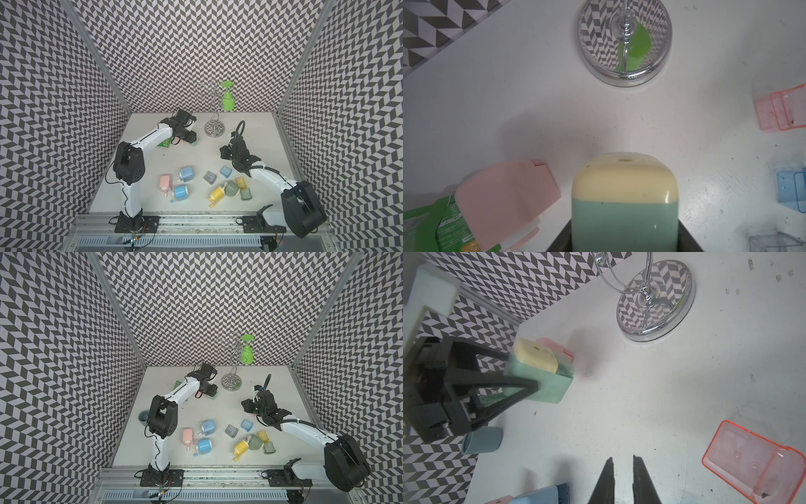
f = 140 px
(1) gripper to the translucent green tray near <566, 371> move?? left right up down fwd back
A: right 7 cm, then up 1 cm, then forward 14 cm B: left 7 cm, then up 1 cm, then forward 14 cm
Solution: B
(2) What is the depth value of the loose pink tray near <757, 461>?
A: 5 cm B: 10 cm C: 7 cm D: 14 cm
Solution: D
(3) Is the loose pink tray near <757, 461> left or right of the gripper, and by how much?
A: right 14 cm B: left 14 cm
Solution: A
